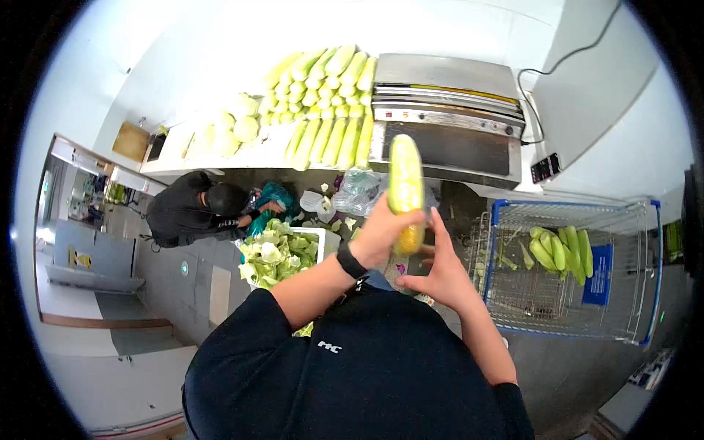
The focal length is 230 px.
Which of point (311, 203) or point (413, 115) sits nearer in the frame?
point (413, 115)

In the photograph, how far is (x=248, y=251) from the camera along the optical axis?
1.155 meters

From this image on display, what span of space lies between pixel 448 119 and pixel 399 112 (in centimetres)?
15.4

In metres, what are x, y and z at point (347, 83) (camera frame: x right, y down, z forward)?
(-0.031, -0.456, 0.649)

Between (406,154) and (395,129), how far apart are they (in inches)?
14.20

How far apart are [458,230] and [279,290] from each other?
129.7cm

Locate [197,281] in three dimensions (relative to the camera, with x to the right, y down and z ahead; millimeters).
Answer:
(-1684, 644, 1877)

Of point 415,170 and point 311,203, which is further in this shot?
point 311,203

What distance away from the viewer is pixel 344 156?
0.757 metres

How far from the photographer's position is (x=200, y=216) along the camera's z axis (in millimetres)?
1012

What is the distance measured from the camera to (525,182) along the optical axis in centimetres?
60.5

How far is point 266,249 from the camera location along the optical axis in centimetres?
113.1

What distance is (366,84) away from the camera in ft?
2.116

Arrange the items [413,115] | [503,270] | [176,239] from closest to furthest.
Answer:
1. [413,115]
2. [503,270]
3. [176,239]

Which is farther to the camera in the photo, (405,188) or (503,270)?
(503,270)

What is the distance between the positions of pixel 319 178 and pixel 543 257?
63.86 inches

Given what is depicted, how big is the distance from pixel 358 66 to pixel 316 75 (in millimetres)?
148

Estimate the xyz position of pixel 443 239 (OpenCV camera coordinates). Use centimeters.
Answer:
(13.3, 3.0, 32.7)

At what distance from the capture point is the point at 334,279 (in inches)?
14.52

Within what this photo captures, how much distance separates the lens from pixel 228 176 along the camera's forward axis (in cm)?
118.6

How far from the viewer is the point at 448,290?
0.309 meters

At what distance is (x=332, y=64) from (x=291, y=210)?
1256 millimetres

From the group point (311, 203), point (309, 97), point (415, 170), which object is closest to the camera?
point (415, 170)
